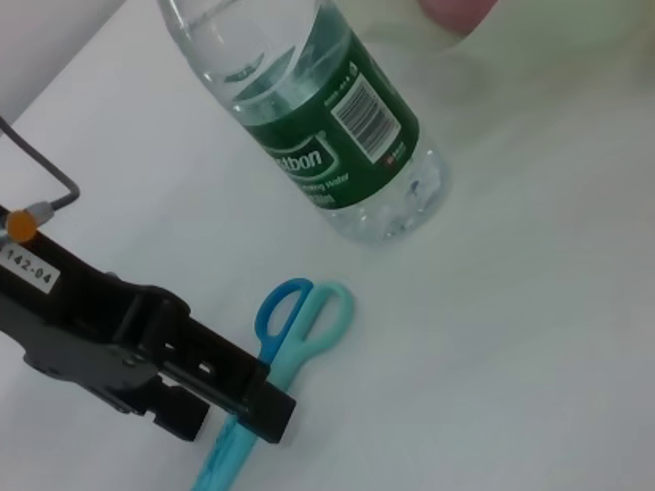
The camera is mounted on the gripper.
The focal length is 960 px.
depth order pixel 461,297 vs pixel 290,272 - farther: Pixel 290,272
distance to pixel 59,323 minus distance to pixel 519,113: -109 millimeters
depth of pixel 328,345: 401 millimeters
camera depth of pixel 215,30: 360 millimeters
